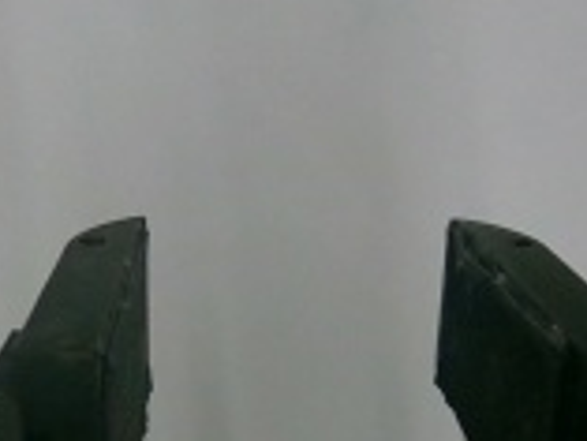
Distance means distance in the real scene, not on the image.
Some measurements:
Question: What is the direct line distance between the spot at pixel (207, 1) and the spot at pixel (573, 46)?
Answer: Roughly 11.1 cm.

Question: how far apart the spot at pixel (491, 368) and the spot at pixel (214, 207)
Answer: Roughly 12.4 cm.

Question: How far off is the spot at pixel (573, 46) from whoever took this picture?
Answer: Roughly 24.7 cm.

